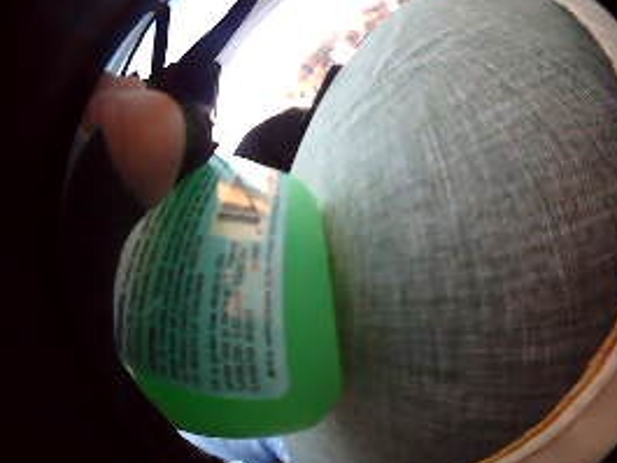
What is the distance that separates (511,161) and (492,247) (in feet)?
0.049

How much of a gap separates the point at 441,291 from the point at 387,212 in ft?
0.076

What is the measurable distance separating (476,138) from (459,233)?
19mm

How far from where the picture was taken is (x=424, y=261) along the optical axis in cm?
3.2

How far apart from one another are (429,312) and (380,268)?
1.7cm

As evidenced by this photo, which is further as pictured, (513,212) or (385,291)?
(385,291)

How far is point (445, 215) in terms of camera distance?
28 mm

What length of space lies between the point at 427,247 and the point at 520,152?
0.025 metres

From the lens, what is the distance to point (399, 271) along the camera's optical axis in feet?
0.124

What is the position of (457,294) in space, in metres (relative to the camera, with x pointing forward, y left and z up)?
(0.024, -0.024, -0.011)

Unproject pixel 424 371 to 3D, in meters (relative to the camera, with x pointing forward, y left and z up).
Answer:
(0.027, -0.021, -0.029)

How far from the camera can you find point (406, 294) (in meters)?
0.035

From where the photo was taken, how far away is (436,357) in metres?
0.025

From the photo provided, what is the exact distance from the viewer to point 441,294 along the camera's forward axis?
2.7cm

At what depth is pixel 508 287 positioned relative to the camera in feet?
0.052

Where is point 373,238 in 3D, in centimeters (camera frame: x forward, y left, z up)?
(4.8, -1.7, -0.2)

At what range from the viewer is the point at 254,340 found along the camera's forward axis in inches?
1.98

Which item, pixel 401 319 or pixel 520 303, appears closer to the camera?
pixel 520 303

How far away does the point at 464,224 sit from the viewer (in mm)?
25

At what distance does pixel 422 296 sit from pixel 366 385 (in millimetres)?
33
